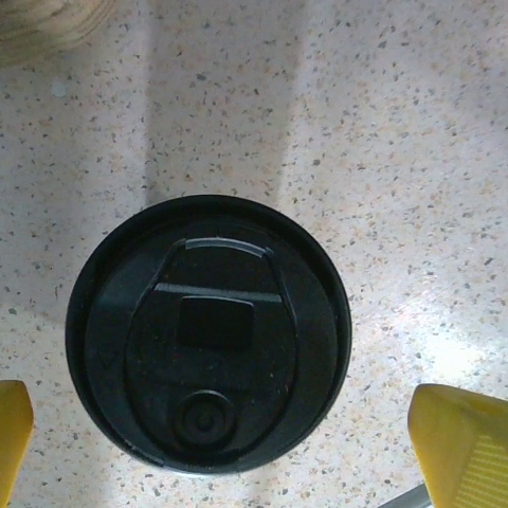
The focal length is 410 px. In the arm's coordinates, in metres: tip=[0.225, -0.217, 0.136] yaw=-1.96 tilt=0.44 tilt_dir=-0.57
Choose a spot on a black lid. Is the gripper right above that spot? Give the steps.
Black lid: pixel (209, 322)
Going straight down, the gripper lands at: (213, 378)
Gap right in the image: about -0.001 m
Gap up in the image: about 0.016 m
Image right, in the arm's axes = (cos(yaw), sin(yaw)) = (cos(-1.96), sin(-1.96)) = (-0.379, -0.925)
Image up, in the arm's axes = (-sin(yaw), cos(yaw)) = (0.925, -0.379)
Move = gap right * image right + gap up * image up = -0.001 * (-0.379, -0.925) + 0.016 * (0.925, -0.379) = (0.015, -0.005) m
New position = tip + move = (0.225, -0.217) + (0.015, -0.005) = (0.240, -0.222) m
Distance to move = sqrt(0.015^2 + (-0.005)^2) = 0.016 m
Lined up (within 0.02 m)? 0.016 < 0.02, so yes
